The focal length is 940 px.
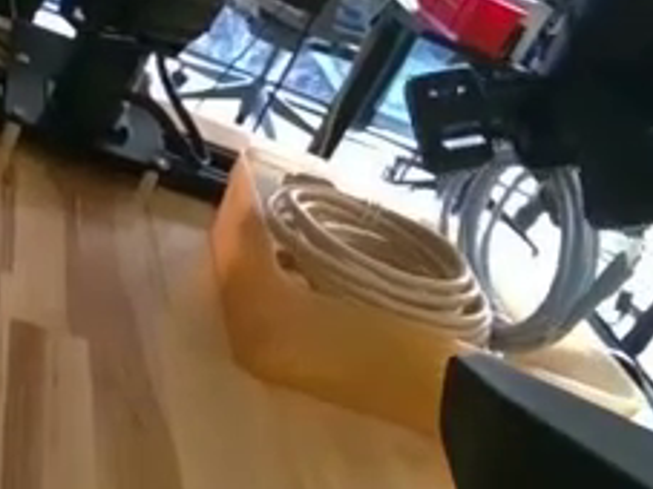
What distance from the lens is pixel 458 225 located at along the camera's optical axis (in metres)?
0.625

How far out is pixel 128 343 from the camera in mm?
505

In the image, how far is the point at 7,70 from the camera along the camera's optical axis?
69.5cm

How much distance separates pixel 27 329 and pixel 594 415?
414 mm

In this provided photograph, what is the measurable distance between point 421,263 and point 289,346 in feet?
0.376

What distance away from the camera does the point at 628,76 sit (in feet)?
1.440

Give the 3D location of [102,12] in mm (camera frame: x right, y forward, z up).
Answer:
(-157, 634, 162)

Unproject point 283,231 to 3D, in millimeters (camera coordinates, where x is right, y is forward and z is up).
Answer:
(-28, 564, 8)

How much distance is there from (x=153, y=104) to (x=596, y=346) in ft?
1.186

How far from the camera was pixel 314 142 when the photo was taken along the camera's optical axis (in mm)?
2929

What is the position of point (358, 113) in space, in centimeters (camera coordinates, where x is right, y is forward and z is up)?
(8.3, 294.7, 40.4)

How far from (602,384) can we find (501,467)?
1.800 feet

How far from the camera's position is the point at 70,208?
23.51 inches

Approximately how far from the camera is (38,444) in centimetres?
40.4

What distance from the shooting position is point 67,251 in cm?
55.3

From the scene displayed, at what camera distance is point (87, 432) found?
42.8 cm

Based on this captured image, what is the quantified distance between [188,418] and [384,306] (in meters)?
0.132
